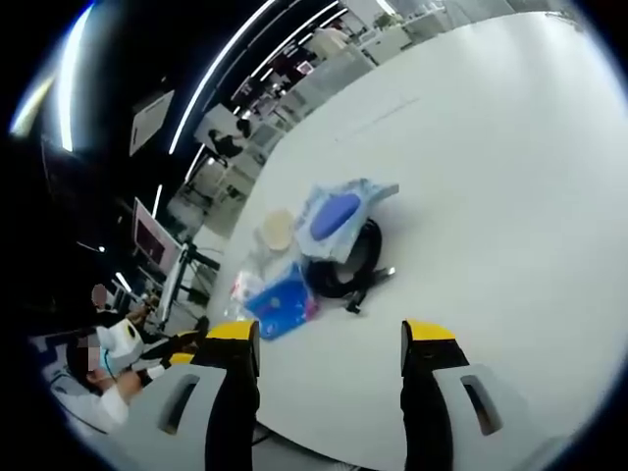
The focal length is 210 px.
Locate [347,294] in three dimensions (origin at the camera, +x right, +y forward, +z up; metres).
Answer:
(0.024, 0.214, -0.070)

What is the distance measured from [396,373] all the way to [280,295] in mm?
203

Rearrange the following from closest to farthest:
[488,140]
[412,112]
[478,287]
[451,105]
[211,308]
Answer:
[478,287] → [488,140] → [451,105] → [412,112] → [211,308]

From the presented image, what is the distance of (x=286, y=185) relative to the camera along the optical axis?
585 millimetres

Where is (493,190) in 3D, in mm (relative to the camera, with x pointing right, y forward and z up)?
(172, 160, 40)

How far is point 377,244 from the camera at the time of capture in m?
0.226

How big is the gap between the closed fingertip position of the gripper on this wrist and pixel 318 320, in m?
0.128

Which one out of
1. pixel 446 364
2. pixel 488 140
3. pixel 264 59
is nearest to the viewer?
pixel 446 364

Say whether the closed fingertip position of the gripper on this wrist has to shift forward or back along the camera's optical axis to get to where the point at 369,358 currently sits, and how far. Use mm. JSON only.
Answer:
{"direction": "forward", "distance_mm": 41}

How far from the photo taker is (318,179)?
0.454 metres

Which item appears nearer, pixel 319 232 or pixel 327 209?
pixel 319 232

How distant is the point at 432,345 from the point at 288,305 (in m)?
0.241

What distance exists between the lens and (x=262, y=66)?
375.3cm

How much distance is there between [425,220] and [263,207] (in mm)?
519

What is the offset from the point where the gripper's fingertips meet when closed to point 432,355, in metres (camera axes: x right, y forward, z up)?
(0.032, -0.062, 0.004)

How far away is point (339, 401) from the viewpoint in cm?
15.7

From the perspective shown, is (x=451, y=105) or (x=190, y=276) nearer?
(x=451, y=105)

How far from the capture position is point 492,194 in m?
0.159

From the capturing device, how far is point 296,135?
884 millimetres

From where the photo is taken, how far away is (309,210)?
36.7 centimetres

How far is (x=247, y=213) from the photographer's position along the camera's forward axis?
29.12 inches

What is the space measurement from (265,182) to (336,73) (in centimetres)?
76.8

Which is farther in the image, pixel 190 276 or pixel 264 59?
pixel 264 59

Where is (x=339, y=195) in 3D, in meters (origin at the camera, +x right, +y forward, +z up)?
(0.020, 0.310, 0.051)

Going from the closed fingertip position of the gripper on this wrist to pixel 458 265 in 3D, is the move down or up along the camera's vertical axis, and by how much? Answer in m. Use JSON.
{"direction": "up", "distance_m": 0.023}

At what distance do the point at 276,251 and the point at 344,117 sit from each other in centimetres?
45.0

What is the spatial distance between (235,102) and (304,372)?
4.016m
